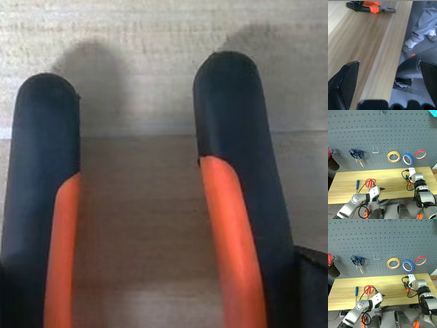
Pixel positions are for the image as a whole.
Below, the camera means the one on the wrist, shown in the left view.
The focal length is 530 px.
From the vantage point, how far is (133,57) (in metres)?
0.117

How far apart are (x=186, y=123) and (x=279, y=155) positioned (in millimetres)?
21

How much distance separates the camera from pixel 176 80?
0.118 m

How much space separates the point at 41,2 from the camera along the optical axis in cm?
11.5

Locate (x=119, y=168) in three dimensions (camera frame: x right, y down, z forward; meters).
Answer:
(-0.010, 0.001, 0.114)

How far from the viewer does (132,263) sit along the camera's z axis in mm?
109

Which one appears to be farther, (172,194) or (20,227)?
(172,194)

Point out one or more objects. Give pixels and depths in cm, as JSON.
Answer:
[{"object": "pliers", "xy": [242, 308], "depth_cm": 9.0}]

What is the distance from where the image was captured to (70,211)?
9.2cm

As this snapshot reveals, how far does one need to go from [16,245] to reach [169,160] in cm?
4.0

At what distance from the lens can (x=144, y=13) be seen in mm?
118

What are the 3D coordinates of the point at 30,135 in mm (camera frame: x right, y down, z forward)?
(-25, -5, 99)

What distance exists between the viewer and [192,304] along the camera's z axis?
0.108 m

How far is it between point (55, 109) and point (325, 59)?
0.195 feet

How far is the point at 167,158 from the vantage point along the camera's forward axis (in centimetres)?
11.5

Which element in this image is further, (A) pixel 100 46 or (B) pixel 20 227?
(A) pixel 100 46

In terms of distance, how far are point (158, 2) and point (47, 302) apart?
0.068 metres
